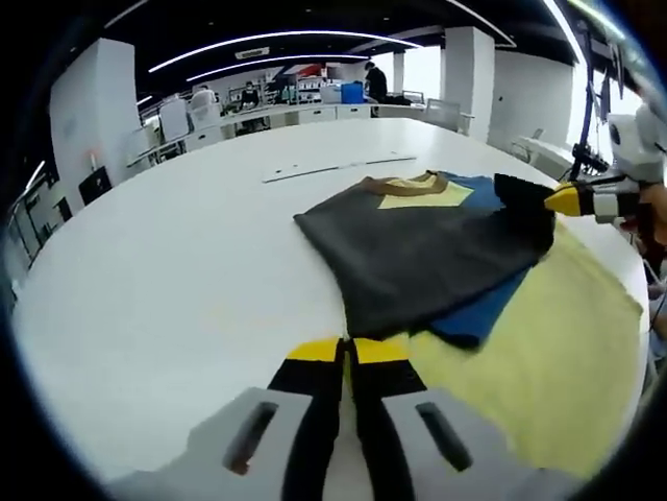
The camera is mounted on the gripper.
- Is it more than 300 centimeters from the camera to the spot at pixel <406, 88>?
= Yes.
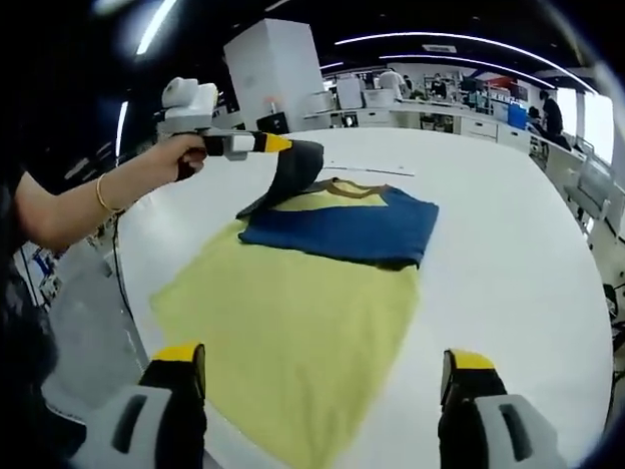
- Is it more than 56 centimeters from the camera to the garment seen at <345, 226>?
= No.
